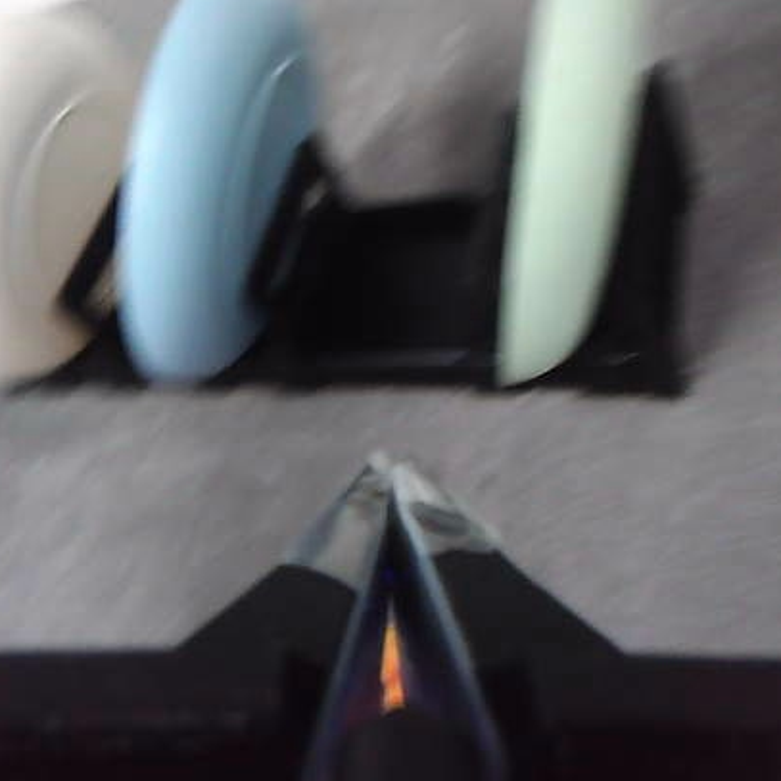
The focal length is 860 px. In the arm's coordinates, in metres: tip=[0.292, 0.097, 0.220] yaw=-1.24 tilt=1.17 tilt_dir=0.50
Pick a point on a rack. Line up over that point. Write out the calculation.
Rack: at (398, 292)
Spot straight below the gripper: below the image
Gap right in the image ≈ -0.070 m
Gap up in the image ≈ 0.245 m
Image right, in the arm's axes = (cos(yaw), sin(yaw)) = (cos(-1.24), sin(-1.24)) = (0.325, -0.946)
Image up, in the arm's axes = (-sin(yaw), cos(yaw)) = (0.946, 0.325)
Move = gap right × image right + gap up × image up = -0.070 × (0.325, -0.946) + 0.245 × (0.946, 0.325) = (0.209, 0.146) m
Goal = tip + move = (0.292, 0.097) + (0.209, 0.146) = (0.501, 0.243) m
Length of the move = √(0.209² + 0.146²) = 0.255 m
Lined up already (within 0.02 m)? 0.255 ≥ 0.02, so no
